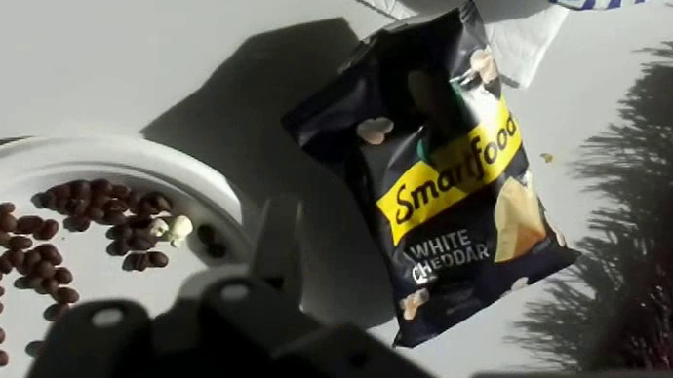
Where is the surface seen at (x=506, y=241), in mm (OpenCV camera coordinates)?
(86, 26, 360)

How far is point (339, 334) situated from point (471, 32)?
0.258 m

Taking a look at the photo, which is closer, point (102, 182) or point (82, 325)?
point (82, 325)

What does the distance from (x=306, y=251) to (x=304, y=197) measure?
0.103 feet

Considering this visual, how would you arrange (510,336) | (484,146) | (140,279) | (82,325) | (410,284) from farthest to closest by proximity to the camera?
1. (510,336)
2. (140,279)
3. (410,284)
4. (484,146)
5. (82,325)

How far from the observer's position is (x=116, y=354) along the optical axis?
4.05 inches

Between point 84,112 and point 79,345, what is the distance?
28.7 centimetres

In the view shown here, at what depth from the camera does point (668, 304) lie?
1.418ft

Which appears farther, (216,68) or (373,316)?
(373,316)

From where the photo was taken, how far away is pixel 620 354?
0.448 m

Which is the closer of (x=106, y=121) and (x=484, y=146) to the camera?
(x=484, y=146)

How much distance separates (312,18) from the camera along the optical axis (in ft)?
1.224

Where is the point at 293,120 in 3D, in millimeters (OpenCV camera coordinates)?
(-21, -33, 344)

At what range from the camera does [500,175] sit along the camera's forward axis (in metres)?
0.347

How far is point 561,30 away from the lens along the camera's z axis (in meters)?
0.392

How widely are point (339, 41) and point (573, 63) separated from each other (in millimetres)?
134

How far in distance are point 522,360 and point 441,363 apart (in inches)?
2.01

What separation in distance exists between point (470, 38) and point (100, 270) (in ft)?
0.750

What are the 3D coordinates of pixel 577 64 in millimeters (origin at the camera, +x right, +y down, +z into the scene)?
(138, -71, 399)

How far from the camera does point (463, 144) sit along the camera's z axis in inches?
13.41

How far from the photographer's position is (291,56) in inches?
14.83

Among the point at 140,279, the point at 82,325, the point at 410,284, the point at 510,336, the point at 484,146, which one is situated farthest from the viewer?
the point at 510,336

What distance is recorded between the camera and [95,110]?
37.0cm
